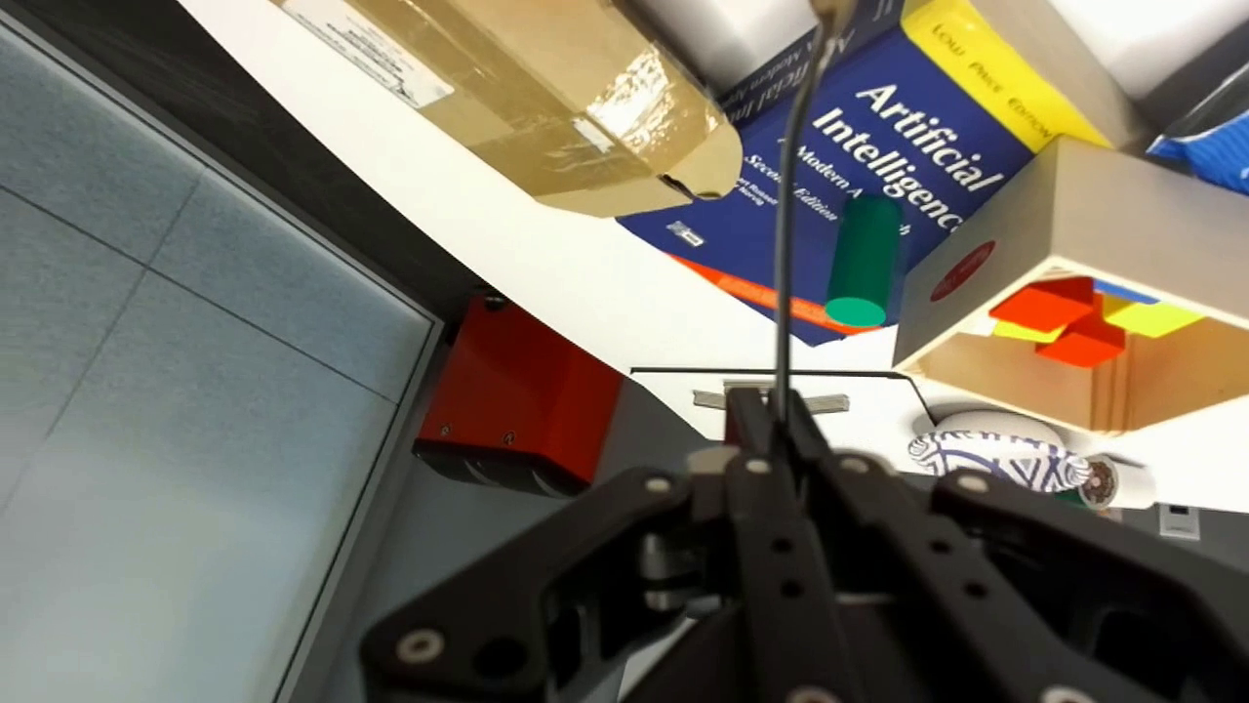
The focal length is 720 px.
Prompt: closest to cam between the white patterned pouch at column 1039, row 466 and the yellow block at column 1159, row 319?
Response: The yellow block

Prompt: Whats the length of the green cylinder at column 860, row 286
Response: 6.9 centimetres

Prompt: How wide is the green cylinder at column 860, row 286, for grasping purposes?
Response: 2.9 centimetres

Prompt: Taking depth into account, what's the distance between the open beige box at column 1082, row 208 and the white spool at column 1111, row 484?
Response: 46.6 centimetres

